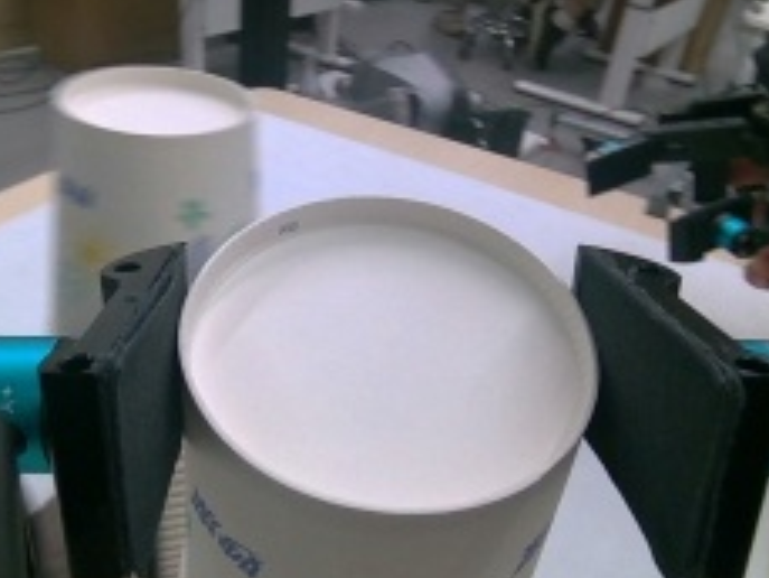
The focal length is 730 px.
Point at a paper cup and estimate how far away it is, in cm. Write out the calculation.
Location: (156, 146)
Opposite edges: (60, 202), (255, 199)
Span in the image = sqrt((255 - 60)^2 + (202 - 199)^2) = 195 px
True span: about 5.2 cm
Distance from the camera = focal length * true span / span in the image = 730 * 5.2 / 195 = 19.5 cm
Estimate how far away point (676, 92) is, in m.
3.054
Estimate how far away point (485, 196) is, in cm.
62.8
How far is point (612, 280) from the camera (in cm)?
9.7
